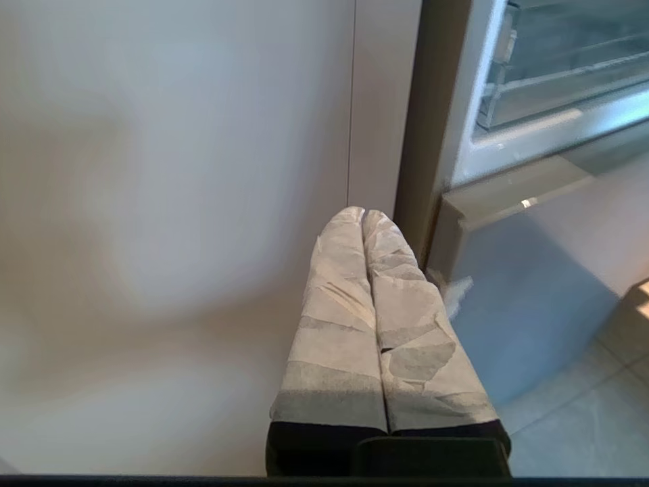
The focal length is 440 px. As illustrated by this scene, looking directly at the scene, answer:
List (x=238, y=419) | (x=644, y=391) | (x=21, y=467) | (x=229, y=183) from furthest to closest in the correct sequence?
(x=644, y=391)
(x=238, y=419)
(x=21, y=467)
(x=229, y=183)

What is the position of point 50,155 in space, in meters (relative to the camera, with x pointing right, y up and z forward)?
(-0.202, 0.064, 0.323)

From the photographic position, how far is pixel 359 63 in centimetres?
39.5

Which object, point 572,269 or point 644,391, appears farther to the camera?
point 644,391

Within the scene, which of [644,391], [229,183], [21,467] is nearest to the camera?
[229,183]

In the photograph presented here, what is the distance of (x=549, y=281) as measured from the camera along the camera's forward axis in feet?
2.387

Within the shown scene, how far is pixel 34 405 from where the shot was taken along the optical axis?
48.5 cm

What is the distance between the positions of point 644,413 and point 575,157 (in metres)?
0.960

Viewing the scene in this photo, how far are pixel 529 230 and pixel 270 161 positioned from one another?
14.05 inches

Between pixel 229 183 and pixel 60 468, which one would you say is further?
pixel 60 468

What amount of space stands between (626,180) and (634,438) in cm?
86.1

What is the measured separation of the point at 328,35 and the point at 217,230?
0.208 metres

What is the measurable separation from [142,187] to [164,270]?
4.07 inches

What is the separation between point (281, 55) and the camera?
1.165 feet

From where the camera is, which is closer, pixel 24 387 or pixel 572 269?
pixel 24 387

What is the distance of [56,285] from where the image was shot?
39.8 cm

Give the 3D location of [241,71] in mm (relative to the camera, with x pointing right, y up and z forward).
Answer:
(-67, 135, 348)

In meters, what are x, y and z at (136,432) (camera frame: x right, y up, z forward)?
(-0.264, -0.264, 0.614)

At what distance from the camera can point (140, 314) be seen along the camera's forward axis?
1.538 ft

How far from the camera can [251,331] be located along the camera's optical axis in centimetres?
58.5

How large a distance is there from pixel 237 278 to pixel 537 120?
0.423m

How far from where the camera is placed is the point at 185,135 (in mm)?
362

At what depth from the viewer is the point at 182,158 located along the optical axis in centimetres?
37.4
